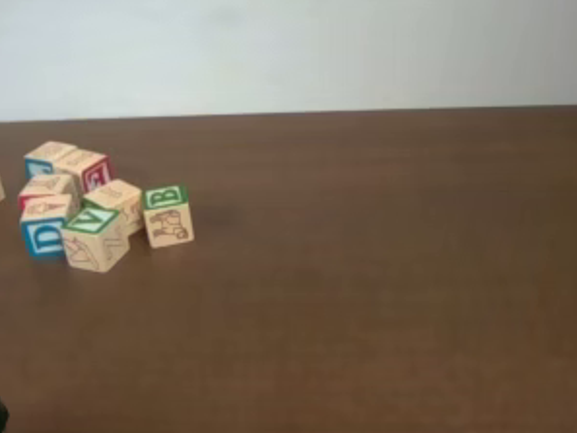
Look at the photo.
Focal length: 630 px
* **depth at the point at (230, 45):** 23.5 in.
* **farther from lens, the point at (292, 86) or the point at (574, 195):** The point at (292, 86).
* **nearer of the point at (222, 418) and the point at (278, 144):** The point at (222, 418).
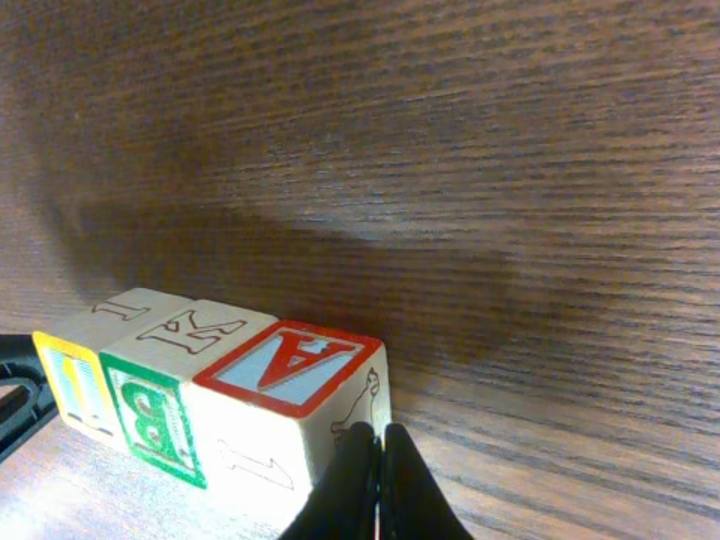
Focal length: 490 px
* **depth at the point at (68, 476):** 9.8 in.
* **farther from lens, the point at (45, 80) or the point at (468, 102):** The point at (45, 80).
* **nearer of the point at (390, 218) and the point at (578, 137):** The point at (578, 137).
